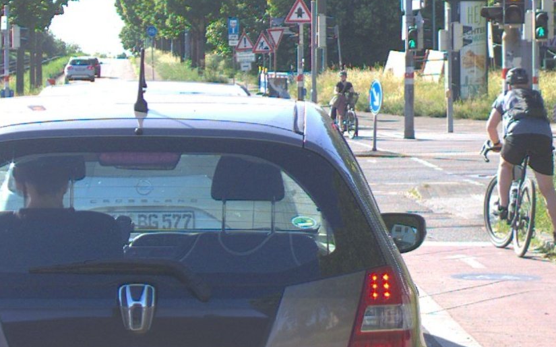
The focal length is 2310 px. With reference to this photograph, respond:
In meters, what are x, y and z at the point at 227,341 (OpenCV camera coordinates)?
(-0.13, 0.43, 5.95)

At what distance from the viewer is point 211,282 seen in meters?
7.42

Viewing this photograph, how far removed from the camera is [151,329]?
5.92m

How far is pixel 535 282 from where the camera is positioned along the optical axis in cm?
1839

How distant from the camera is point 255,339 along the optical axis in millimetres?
5993

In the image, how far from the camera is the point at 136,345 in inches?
238

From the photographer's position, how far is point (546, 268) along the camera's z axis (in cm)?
1976

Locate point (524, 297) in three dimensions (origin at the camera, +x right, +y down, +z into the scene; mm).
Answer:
(1862, 927, 17487)

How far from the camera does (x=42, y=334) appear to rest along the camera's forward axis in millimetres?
5929

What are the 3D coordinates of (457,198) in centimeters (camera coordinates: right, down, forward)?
(242, 34, 3119)

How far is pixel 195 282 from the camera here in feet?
24.4

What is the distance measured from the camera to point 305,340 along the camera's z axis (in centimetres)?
598
